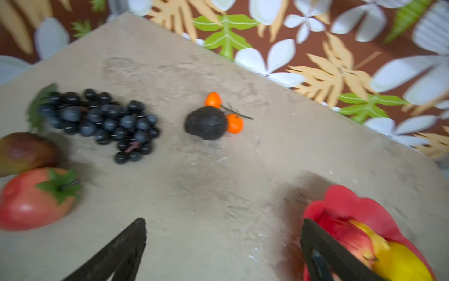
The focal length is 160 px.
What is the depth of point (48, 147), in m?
0.193
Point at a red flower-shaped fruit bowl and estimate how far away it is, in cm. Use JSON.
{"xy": [342, 204], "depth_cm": 28.9}
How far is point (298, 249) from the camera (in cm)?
25.8
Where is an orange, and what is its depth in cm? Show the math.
Pixel: (234, 119)
Opposite edges: (234, 114), (235, 133)
Size in the image = √((235 - 234)² + (133 - 114)²) = 19 px
Actual size ≈ 3.7 cm
Distance from the camera = focal length × actual size / size in the image = 160 × 3.7 / 19 = 31.2 cm
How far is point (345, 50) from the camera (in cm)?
42.2
